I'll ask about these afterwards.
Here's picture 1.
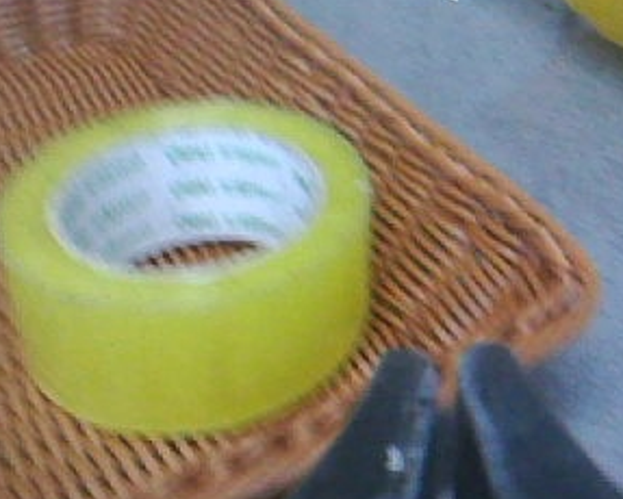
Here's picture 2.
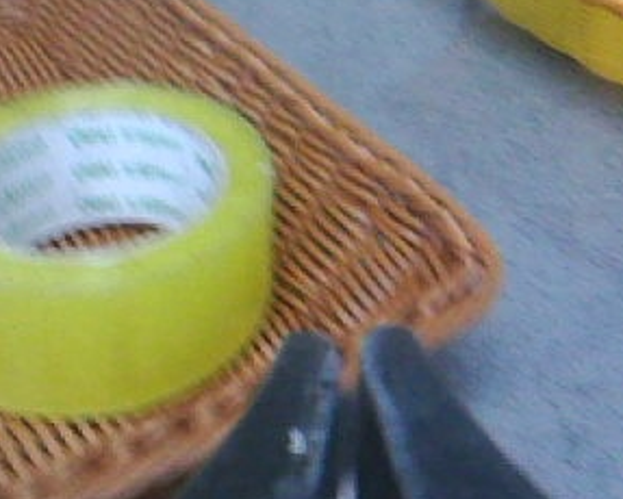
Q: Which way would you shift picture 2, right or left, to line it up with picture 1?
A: right
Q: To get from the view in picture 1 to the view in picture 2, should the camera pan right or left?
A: right
